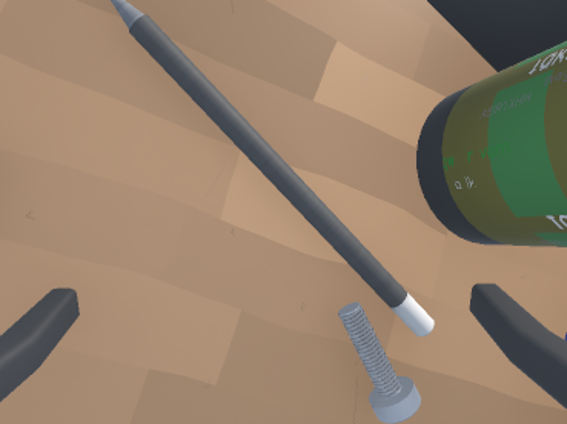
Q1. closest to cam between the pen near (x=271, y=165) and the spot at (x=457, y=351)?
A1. The pen near (x=271, y=165)

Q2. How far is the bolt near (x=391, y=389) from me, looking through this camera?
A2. 14.5 cm

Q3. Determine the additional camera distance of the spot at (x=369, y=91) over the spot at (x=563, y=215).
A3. 4.3 cm

